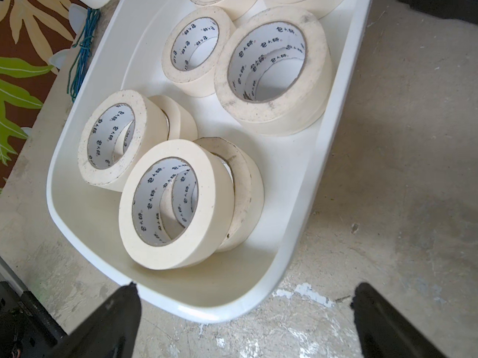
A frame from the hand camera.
Q1. If you push the tape roll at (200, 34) sideways from its right side, as seen from the camera, does it move away from the gripper or toward the gripper?
A1. Away from the gripper

Q2. Swiping the tape roll away from the gripper: right or left, from the camera's view?
A2. Left

